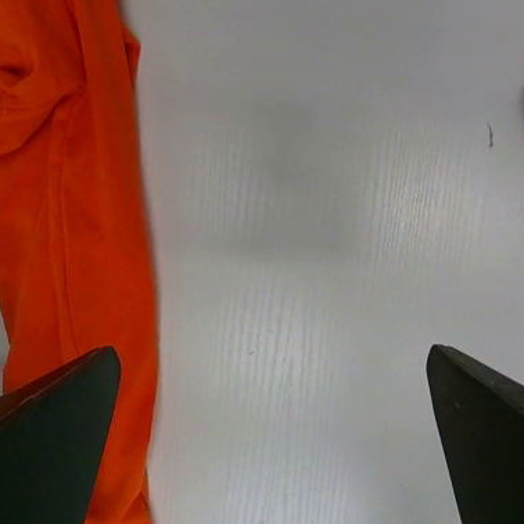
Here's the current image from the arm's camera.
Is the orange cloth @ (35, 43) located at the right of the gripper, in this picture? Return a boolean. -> false
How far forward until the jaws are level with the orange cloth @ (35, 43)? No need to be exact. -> Approximately 8 in.
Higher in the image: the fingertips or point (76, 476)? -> The fingertips.
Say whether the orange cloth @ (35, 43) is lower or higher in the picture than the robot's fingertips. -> Higher.
